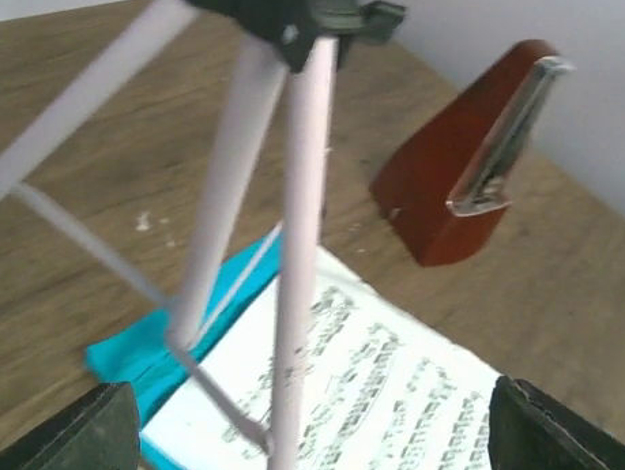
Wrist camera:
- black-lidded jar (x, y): Not visible
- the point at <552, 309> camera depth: 51.7 cm
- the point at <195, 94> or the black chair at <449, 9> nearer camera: Black chair not visible
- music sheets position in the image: <388, 432>
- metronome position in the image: <469, 160>
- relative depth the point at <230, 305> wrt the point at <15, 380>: 7.4 cm
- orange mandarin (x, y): No orange mandarin in this image
